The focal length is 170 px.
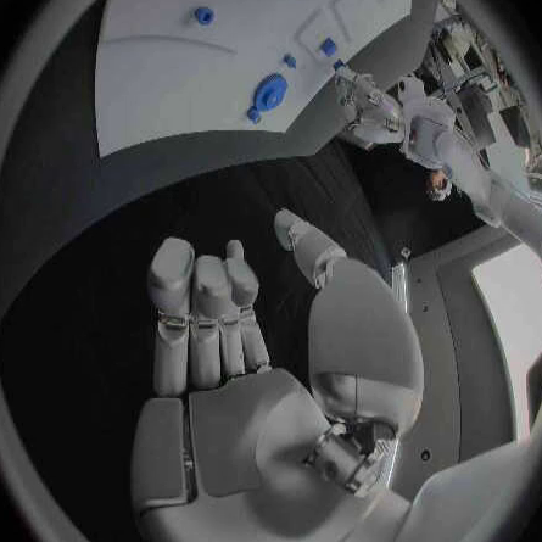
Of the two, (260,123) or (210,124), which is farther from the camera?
(260,123)

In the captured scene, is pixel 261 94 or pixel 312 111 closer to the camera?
pixel 261 94

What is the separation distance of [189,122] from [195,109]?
1.9 cm

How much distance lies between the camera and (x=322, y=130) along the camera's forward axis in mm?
529

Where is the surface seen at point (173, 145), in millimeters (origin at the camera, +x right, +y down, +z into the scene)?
(-141, -147, 189)

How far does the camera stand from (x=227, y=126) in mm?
233

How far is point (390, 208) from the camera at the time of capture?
250.9 cm

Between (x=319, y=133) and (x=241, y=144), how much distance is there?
39.2cm

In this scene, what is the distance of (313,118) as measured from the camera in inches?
15.78

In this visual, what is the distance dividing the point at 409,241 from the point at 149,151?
3721 millimetres

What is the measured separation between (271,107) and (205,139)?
0.382 ft

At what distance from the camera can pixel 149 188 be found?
0.714 feet

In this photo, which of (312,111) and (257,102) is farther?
(312,111)

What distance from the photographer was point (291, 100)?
26.7cm

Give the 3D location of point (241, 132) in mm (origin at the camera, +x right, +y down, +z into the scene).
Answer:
(-57, -218, 278)

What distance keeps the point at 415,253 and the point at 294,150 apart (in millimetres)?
3426

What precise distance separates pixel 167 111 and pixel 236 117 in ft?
0.411

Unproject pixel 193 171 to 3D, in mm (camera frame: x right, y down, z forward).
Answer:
(-151, -156, 278)

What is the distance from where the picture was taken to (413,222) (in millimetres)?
2361

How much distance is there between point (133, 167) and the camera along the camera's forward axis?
0.160 metres

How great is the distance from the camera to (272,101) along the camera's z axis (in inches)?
8.38
